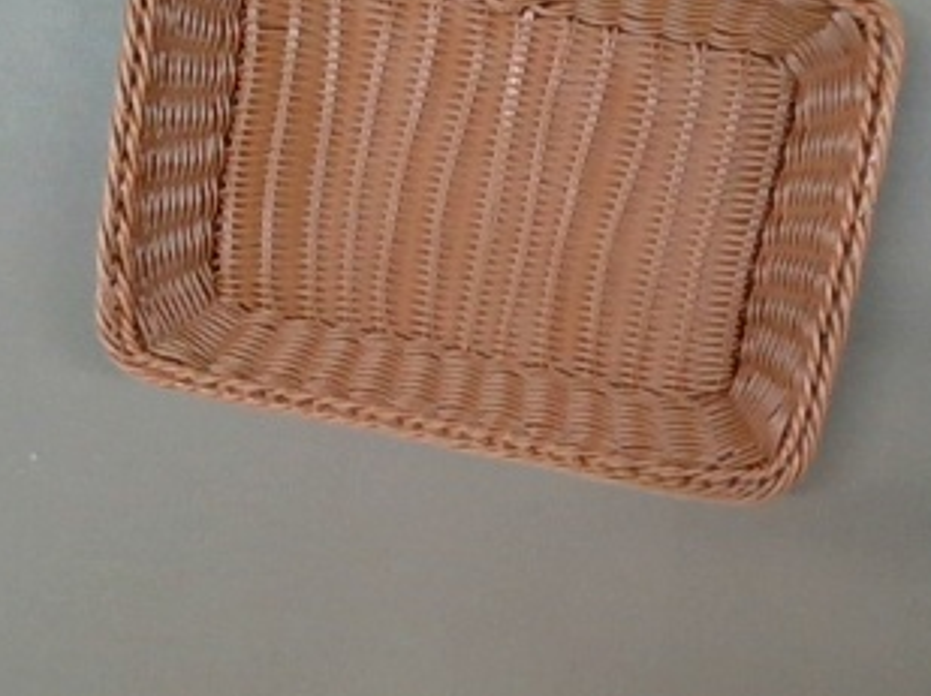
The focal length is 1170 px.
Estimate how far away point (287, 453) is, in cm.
61.8
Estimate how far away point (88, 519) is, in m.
0.629
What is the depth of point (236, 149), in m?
0.587
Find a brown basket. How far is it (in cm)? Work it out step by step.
Pixel: (498, 176)
Edges: (119, 101), (863, 252)
Span in pixels = √((863 − 119)² + (252 − 101)²) = 759 px
Real span ≈ 34.3 cm
Depth = focal length × real span / span in pixels = 1170 × 34.3 / 759 = 52.9 cm
